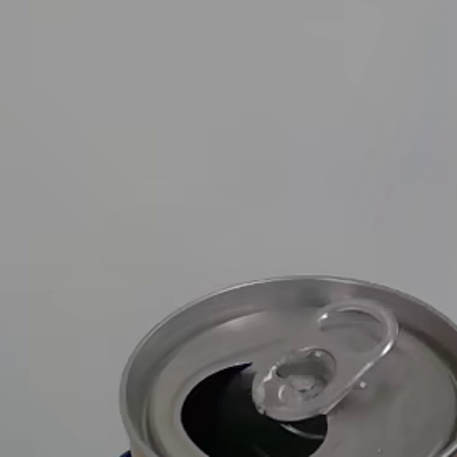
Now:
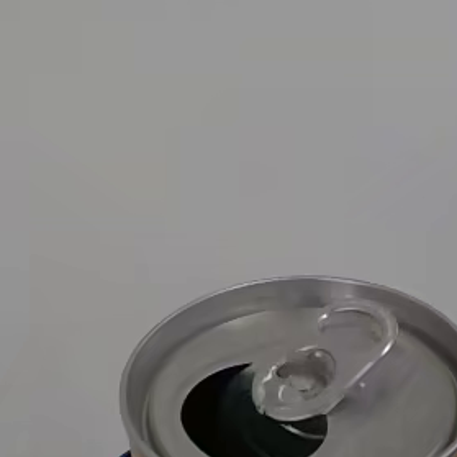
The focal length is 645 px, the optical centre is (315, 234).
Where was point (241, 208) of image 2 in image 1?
[246, 201]
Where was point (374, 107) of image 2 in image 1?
[333, 122]
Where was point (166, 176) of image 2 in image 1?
[202, 188]
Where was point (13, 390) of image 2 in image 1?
[121, 322]
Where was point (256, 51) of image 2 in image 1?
[254, 102]
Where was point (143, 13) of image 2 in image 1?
[188, 94]
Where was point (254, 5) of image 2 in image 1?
[253, 73]
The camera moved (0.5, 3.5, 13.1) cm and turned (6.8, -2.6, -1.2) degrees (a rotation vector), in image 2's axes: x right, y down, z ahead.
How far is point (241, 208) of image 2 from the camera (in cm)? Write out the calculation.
Match in image 1: (246, 201)
Lens distortion: small
Without the rotation = (246, 201) rotated by (-6.8, 2.6, 1.2) degrees = (275, 277)
Disparity in y = 277 - 208 = 69 px
Pixels from centre = 277 - 234 = 43 px
Depth = (focal length * move down - pixels from centre * move ahead) / disparity = (645 * 3.5 - 43 * 13.1) / 69 = (2257.5 - 563.3) / 69 = 1694.2 / 69 = 24.6 cm
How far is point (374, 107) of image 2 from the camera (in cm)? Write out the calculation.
Match in image 1: (333, 122)
Lens distortion: small
Without the rotation = (333, 122) rotated by (-6.8, 2.6, 1.2) degrees = (363, 200)
Disparity in y = 200 - 107 = 93 px
Pixels from centre = 200 - 234 = -34 px
Depth = (focal length * move down - pixels from centre * move ahead) / disparity = (645 * 3.5 - (-34) * 13.1) / 93 = (2257.5 - (-445.4)) / 93 = 2702.9 / 93 = 29.1 cm
